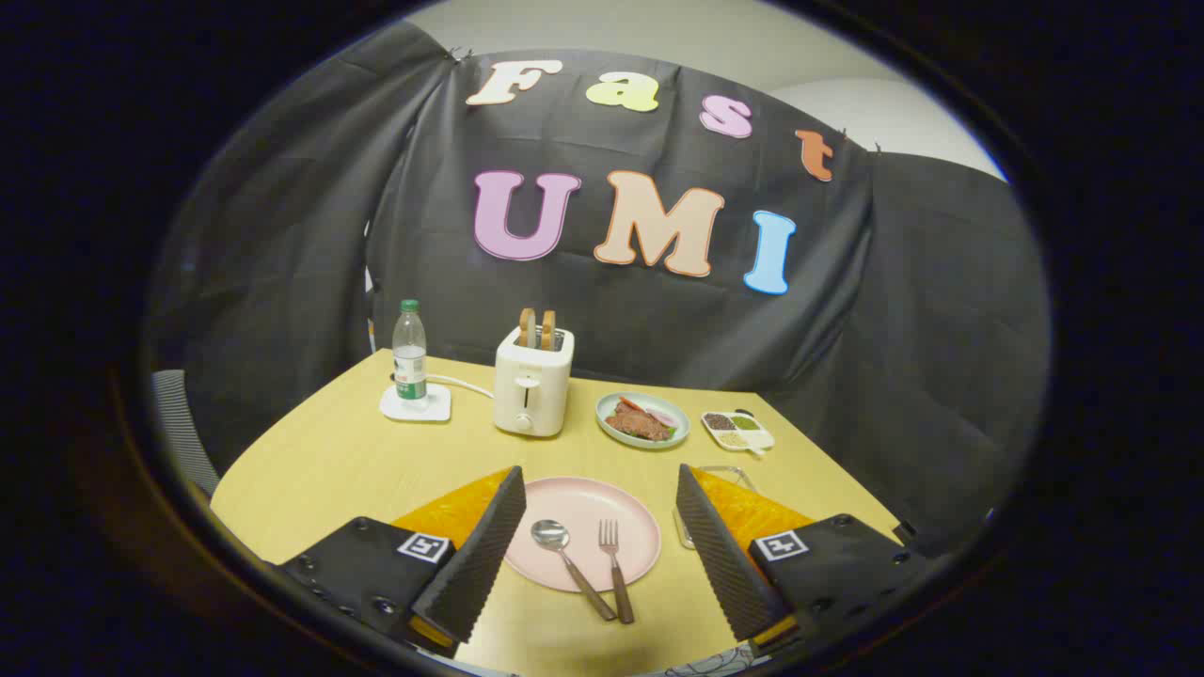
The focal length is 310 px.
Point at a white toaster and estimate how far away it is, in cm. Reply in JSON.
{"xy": [532, 369], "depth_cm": 46.6}
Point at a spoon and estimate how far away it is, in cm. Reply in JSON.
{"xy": [549, 532], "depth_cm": 29.8}
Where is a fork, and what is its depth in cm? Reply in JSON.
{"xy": [608, 525], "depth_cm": 33.4}
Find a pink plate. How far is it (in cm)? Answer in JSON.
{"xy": [575, 501], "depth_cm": 36.6}
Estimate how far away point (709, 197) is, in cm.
78.7
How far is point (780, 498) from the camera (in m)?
0.422
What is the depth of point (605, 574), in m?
0.252
